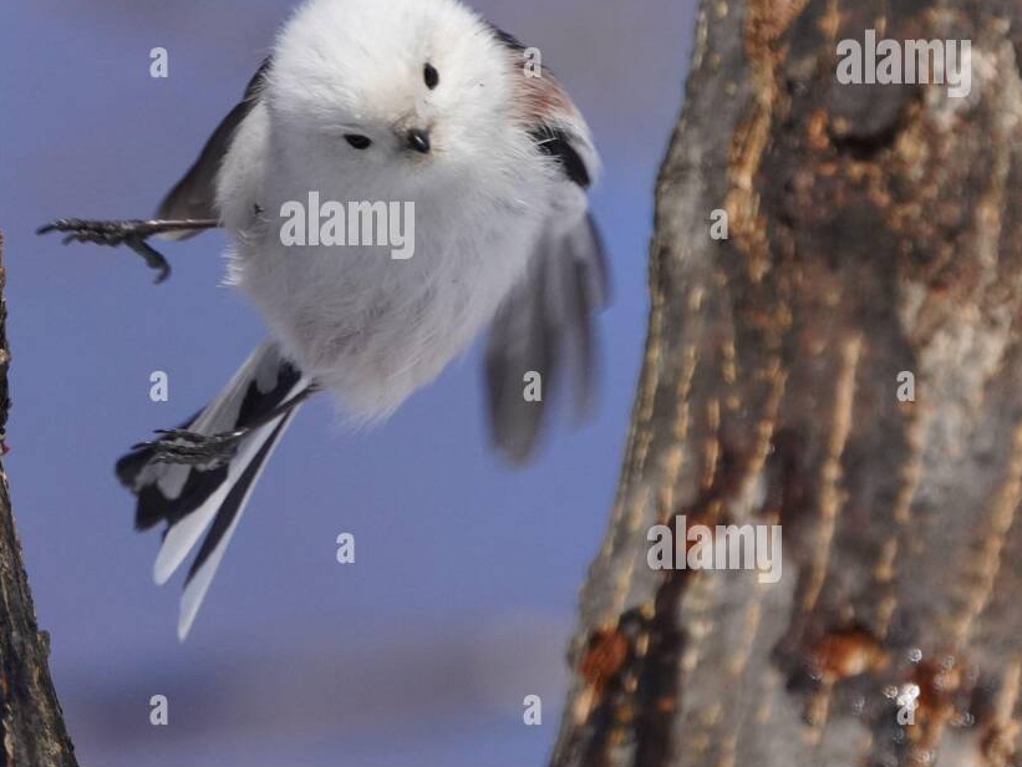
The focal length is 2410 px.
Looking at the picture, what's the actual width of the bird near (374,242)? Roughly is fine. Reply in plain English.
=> Roughly 70 millimeters.
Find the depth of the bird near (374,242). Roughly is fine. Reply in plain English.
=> Around 362 millimeters.
